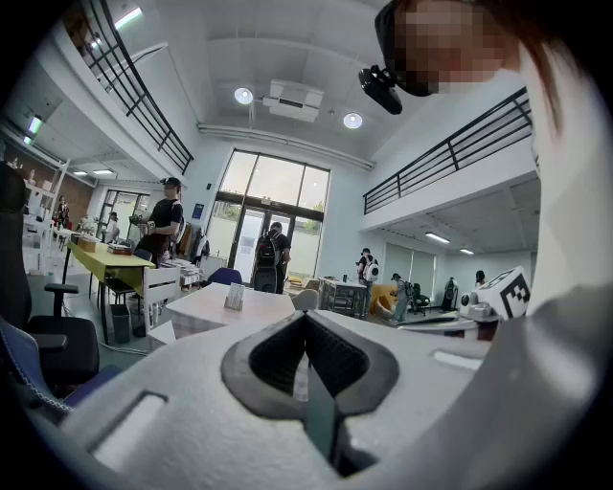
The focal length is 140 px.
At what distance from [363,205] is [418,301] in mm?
4414

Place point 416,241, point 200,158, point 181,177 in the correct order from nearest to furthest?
point 181,177, point 200,158, point 416,241

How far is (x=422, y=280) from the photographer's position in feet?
17.41

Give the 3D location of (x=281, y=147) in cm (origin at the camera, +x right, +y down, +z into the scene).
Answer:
(-85.1, -321.4, 438.7)

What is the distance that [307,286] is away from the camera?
3446mm

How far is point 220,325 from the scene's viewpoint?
0.54 m

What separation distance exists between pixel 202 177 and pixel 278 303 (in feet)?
15.85

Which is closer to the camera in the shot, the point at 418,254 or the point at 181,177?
the point at 181,177

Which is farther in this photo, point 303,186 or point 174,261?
point 303,186

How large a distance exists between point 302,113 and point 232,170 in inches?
114.29

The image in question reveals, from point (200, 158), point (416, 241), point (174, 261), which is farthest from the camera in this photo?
point (416, 241)

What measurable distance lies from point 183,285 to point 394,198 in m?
5.49

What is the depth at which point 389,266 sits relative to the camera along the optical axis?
486.3cm

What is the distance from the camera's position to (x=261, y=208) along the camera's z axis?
432.8cm

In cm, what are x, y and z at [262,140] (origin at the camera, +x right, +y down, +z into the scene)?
(-142.7, -337.3, 410.3)

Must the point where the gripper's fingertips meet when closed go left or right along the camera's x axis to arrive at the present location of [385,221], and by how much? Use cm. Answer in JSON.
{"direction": "right", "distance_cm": 208.3}

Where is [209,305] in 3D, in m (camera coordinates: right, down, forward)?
(-0.547, 0.363, 0.690)

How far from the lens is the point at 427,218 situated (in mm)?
2909

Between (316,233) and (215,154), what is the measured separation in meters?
4.36

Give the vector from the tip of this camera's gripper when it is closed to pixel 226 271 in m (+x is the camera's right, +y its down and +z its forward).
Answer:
(-1.030, 0.327, 1.593)

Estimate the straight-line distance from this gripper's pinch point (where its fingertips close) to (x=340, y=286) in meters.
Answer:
2.94

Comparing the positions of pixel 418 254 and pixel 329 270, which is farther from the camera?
pixel 418 254

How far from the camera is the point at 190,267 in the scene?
2.75 m

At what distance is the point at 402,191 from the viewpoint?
315.2 cm

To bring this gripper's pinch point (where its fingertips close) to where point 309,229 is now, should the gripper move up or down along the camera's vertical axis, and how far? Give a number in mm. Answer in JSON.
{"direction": "up", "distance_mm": 461}

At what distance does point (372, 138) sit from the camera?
4.17 metres

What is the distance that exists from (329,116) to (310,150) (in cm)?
130.2
